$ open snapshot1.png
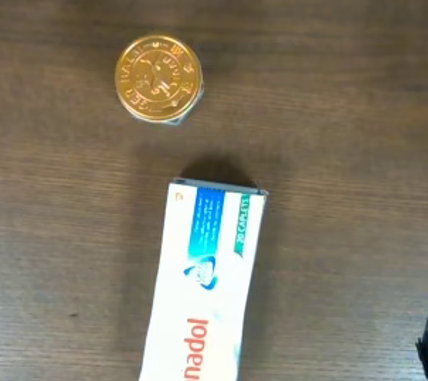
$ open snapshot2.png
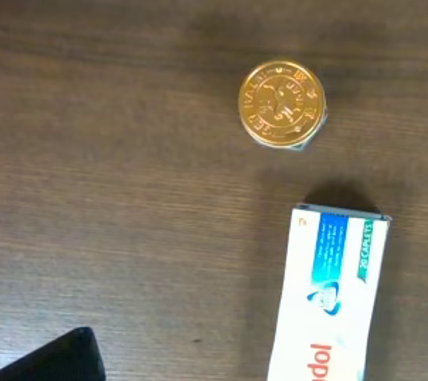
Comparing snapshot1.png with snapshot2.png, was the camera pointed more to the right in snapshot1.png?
yes
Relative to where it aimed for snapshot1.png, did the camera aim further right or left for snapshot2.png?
left
